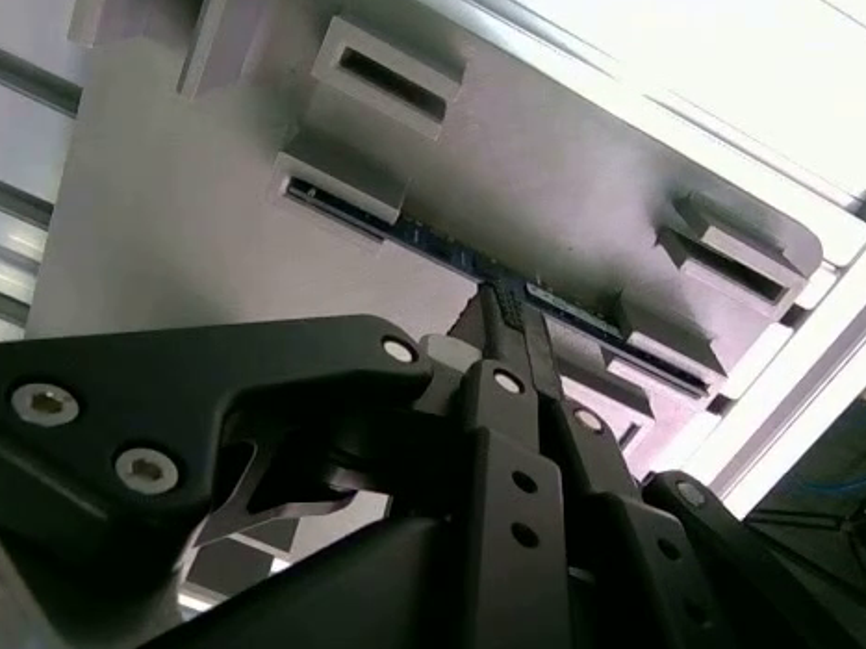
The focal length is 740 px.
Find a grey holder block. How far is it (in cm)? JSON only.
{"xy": [356, 63], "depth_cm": 18.3}
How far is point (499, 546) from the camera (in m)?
0.082
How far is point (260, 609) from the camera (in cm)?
6.9
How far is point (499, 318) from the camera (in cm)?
15.8
